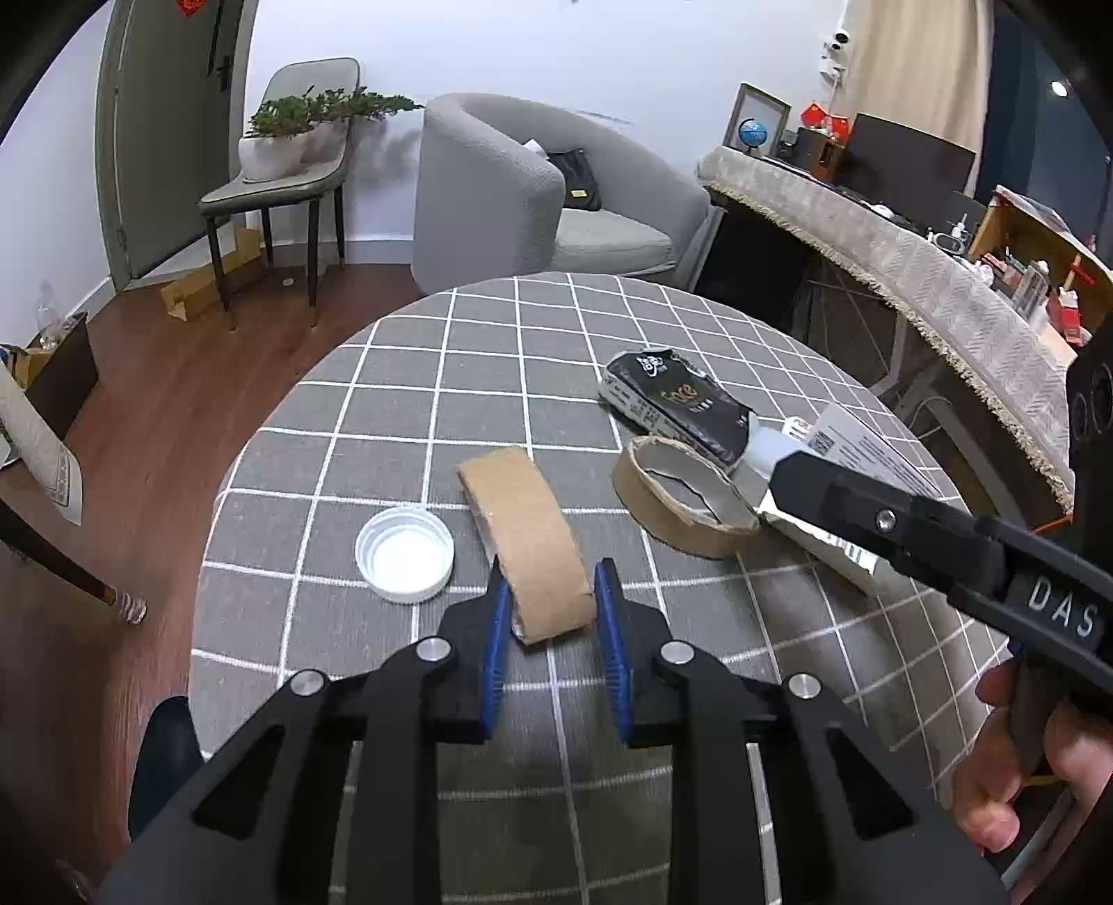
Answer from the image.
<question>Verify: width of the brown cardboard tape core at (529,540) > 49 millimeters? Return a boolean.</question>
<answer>false</answer>
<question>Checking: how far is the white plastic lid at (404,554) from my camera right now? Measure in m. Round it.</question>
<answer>The camera is 0.13 meters from the white plastic lid at (404,554).</answer>
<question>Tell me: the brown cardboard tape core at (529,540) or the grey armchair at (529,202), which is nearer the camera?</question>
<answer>That would be the brown cardboard tape core.</answer>
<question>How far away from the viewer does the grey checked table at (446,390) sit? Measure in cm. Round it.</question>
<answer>Roughly 19 centimeters.</answer>
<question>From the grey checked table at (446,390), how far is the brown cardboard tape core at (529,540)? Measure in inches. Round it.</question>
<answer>That's roughly 4 inches.</answer>
